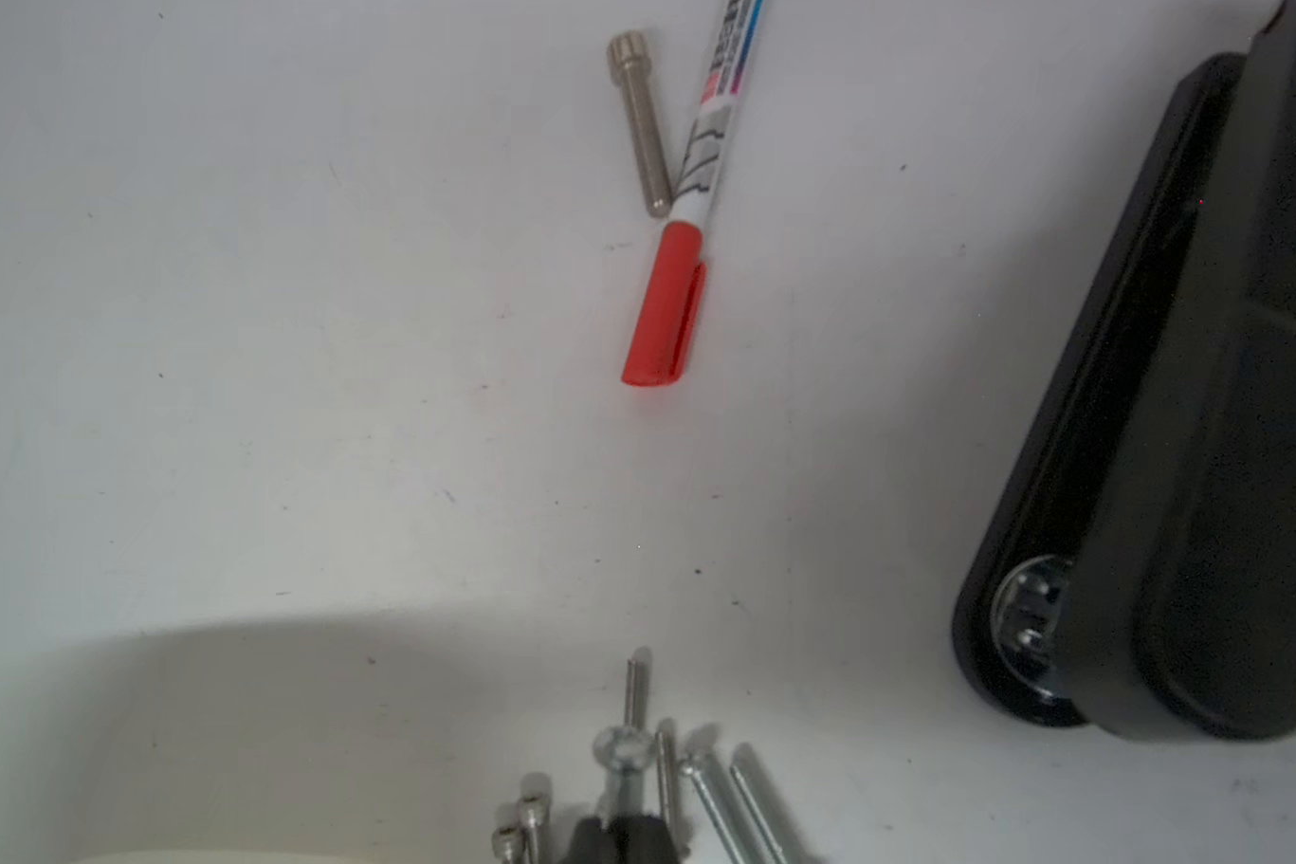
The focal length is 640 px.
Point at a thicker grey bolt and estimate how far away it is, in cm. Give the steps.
Pixel: (639, 121)
Edge pixels: (625, 31), (656, 218)
Size in pixels = √((656 - 625)² + (218 - 31)²) = 190 px
Actual size ≈ 5.5 cm
Distance from the camera = focal length × actual size / size in pixels = 640 × 5.5 / 190 = 18.5 cm
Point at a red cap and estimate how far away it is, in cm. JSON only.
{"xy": [667, 307], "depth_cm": 16.7}
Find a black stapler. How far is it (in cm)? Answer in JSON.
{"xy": [1270, 415], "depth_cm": 10.0}
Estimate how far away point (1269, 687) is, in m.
0.091
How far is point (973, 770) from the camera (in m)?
0.147
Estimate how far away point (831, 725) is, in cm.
15.4
